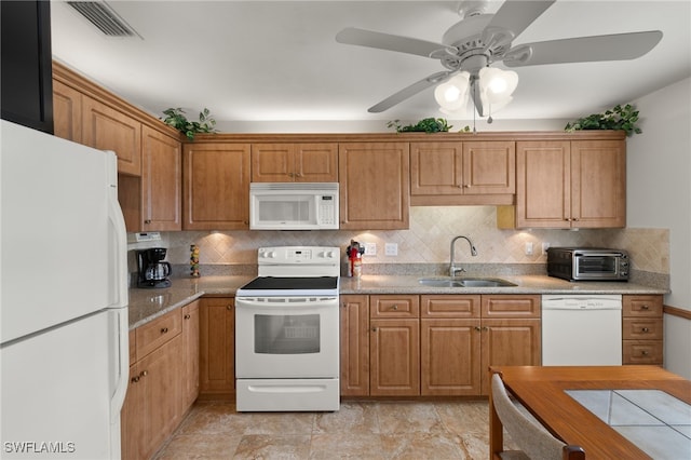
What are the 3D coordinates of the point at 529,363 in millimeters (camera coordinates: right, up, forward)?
(1430, -1036, 2656)

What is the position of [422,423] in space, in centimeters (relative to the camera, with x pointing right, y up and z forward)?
(55, -138, 244)

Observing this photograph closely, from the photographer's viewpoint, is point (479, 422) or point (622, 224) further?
point (622, 224)

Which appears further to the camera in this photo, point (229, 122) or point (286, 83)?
point (229, 122)

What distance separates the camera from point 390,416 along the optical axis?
2.54 meters

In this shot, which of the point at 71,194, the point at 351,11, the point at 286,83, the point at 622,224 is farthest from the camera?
the point at 622,224

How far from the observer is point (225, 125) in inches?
130

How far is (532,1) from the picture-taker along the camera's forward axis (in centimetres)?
106

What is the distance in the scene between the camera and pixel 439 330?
2682 mm

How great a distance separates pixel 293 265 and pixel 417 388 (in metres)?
1.45

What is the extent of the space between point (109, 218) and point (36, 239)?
0.30 meters

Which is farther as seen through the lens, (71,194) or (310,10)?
(310,10)

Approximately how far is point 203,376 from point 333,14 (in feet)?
8.63

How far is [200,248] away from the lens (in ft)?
10.9

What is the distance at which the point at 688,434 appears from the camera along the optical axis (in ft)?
3.34

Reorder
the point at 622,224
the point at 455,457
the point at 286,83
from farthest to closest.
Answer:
1. the point at 622,224
2. the point at 286,83
3. the point at 455,457

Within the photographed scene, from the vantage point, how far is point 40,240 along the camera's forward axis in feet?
2.90

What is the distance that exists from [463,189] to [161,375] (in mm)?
2655

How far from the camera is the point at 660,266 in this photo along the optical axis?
2.69 metres

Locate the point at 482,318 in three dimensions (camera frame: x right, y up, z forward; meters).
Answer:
(1.07, -0.69, 2.68)

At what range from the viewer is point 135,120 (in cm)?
229

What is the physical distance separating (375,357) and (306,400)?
0.61 metres

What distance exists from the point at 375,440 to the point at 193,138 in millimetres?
2752
